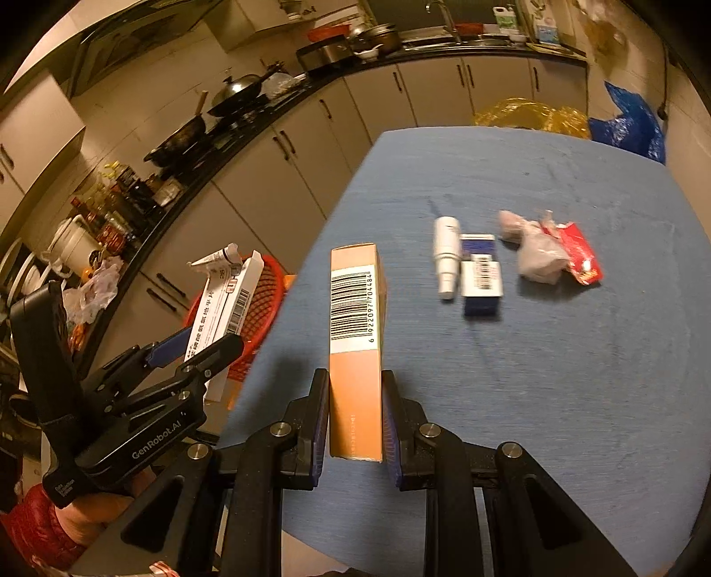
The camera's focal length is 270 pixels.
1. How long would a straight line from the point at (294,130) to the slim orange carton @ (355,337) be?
approx 126.8 cm
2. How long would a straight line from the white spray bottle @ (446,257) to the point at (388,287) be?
approx 7.3 cm
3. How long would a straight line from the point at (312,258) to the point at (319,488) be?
approx 28.0 cm
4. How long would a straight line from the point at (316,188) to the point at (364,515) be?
approx 134.7 cm
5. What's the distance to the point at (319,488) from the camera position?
It's roughly 20.8 cm from the lens.
